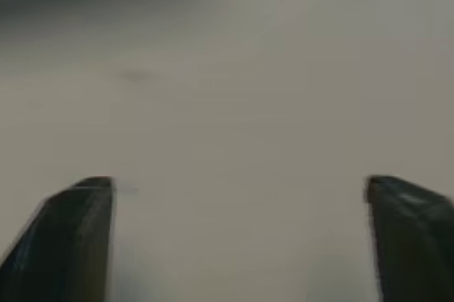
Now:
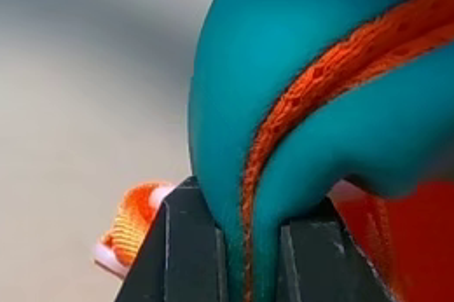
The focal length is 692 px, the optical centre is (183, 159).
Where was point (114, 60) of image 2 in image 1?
out of view
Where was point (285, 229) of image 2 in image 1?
moved
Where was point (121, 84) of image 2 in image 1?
out of view
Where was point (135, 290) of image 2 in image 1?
on the gripper
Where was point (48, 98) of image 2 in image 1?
out of view
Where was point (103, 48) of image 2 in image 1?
out of view
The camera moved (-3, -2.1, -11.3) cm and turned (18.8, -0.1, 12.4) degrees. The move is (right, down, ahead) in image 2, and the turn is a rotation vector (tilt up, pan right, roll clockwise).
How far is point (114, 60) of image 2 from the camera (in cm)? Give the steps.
Match in image 1: out of view, so can't triangulate
Estimated depth ≈ 41.5 cm
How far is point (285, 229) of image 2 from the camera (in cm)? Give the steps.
Match in image 1: it moved, so can't triangulate
Estimated depth ≈ 10.7 cm
